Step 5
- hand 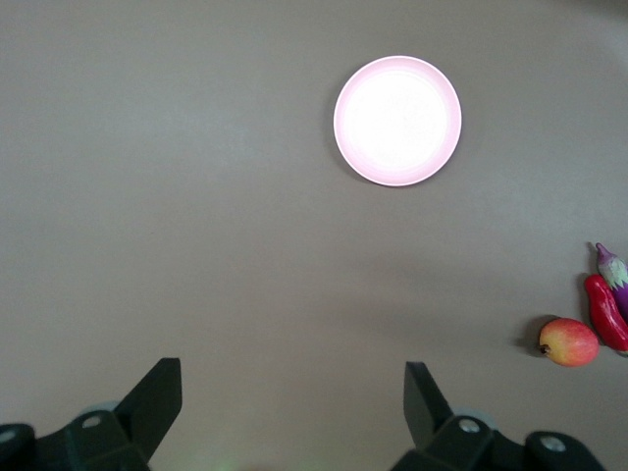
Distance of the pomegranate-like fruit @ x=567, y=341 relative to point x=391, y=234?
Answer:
My estimate is 0.322 metres.
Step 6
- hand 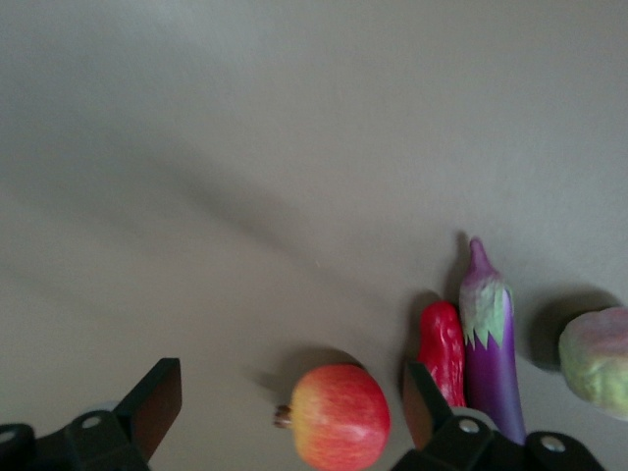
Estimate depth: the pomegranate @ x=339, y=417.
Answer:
The depth is 0.263 metres.
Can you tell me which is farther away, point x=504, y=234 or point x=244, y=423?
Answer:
Point x=244, y=423, I'd say.
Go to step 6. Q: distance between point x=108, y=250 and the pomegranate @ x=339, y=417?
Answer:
Straight line: 0.222 metres.
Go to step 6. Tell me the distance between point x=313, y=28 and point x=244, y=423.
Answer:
About 0.326 metres, straight-line.
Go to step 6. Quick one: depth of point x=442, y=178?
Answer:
0.278 metres.
